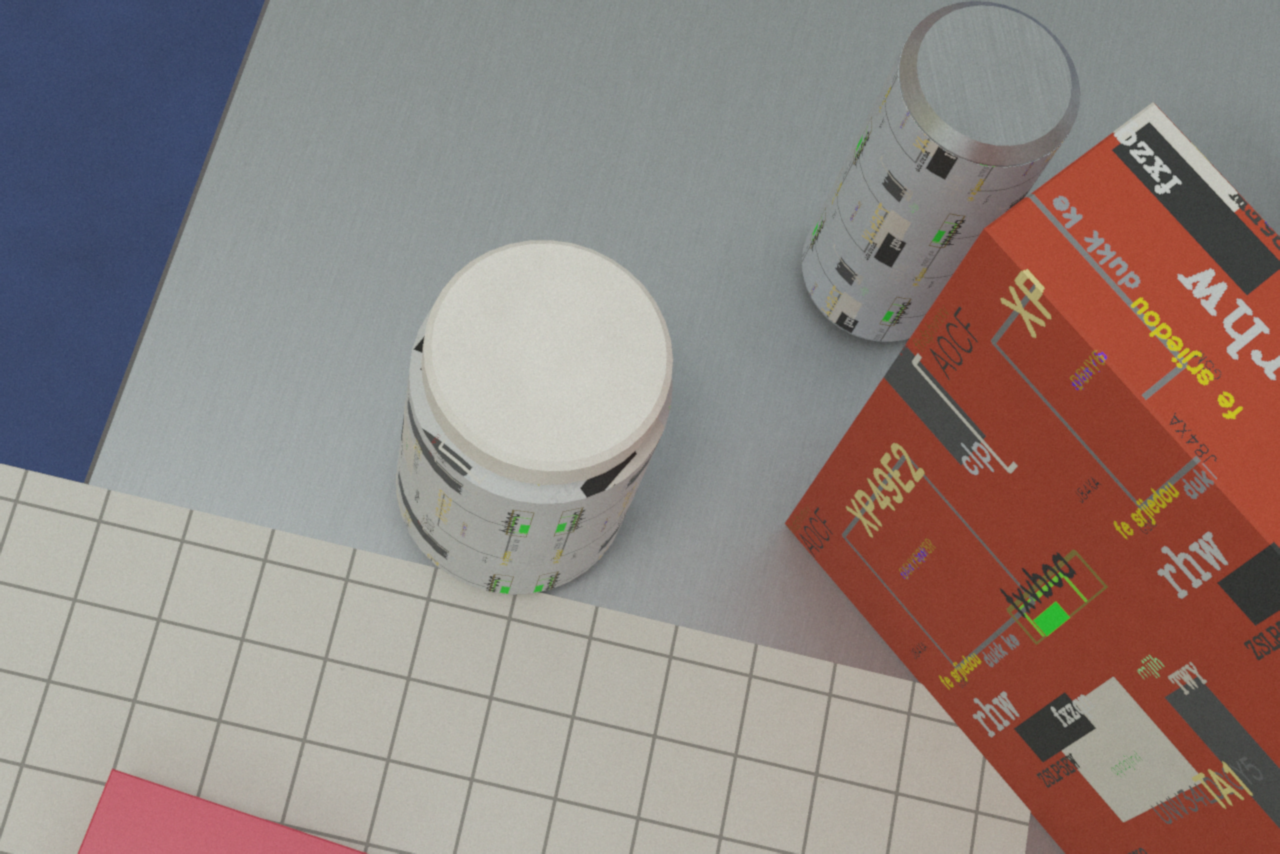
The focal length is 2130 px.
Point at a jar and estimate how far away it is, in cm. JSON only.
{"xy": [531, 415], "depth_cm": 56.2}
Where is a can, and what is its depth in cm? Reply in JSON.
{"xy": [938, 164], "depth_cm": 60.0}
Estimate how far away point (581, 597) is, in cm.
66.6
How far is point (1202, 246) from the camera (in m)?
0.491
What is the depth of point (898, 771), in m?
0.660
